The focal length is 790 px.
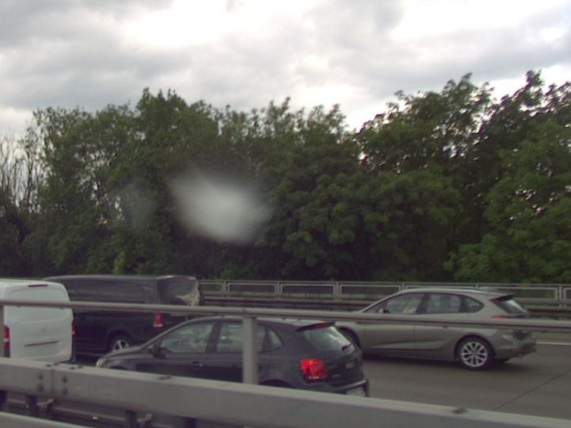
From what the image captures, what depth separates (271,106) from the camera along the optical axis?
154 feet

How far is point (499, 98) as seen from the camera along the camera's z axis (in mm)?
39641

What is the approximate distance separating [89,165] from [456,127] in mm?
32146

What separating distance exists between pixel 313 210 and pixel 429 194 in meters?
4.67

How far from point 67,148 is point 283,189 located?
40.2m

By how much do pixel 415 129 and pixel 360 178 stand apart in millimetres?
3908

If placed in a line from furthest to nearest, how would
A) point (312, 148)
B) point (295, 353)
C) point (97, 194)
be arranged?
point (97, 194)
point (312, 148)
point (295, 353)

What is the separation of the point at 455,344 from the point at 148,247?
29870 mm

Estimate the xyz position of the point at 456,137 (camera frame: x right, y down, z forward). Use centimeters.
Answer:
(753, -336, 3963)

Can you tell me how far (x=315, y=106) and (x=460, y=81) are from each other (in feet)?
32.2

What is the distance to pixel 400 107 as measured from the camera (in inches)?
1744

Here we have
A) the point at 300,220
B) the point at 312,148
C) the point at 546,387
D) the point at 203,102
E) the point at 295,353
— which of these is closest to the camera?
the point at 295,353

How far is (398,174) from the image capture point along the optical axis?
36322 mm

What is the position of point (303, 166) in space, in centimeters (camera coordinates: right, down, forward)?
(74, -225, 4037)

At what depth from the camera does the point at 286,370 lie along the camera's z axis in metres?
9.57

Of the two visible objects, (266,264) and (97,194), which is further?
(97,194)

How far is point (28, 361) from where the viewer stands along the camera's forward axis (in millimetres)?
12372

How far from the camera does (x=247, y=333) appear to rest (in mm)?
5118

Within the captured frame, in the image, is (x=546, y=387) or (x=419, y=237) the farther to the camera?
(x=419, y=237)

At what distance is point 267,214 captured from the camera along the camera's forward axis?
34905 mm

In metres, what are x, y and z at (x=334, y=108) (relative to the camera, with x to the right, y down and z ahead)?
(2.58, -5.88, 47.71)

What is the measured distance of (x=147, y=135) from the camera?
4464cm

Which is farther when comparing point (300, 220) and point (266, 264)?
point (266, 264)
